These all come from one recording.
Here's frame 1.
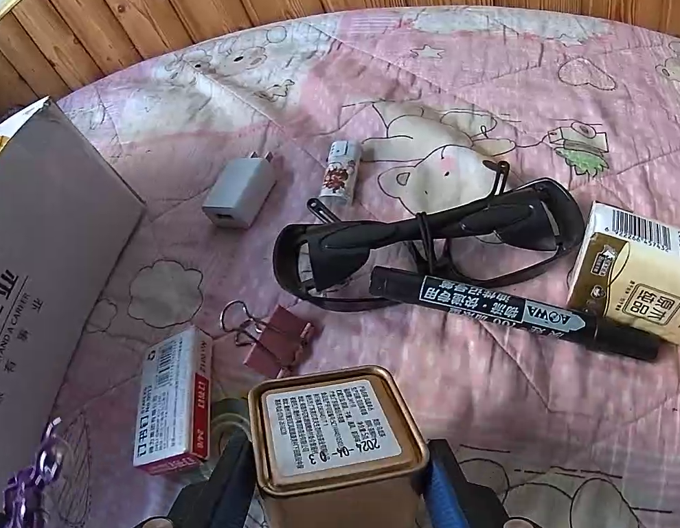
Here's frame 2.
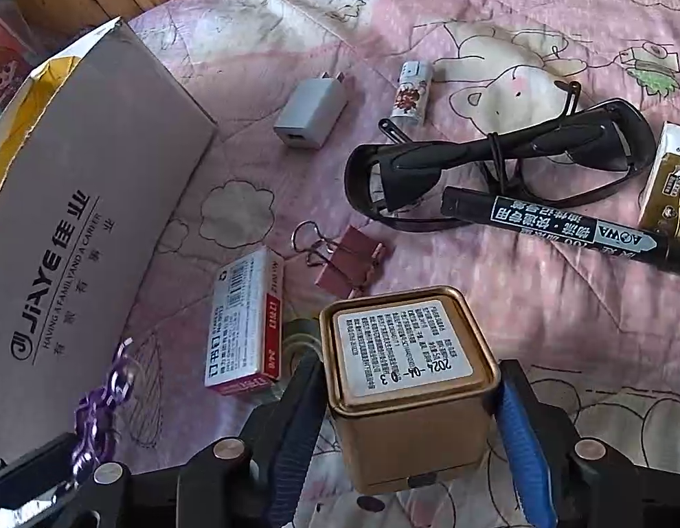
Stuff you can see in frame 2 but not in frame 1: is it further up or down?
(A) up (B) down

(B)

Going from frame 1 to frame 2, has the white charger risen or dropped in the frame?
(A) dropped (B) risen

(B)

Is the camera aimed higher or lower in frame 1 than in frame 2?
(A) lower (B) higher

(B)

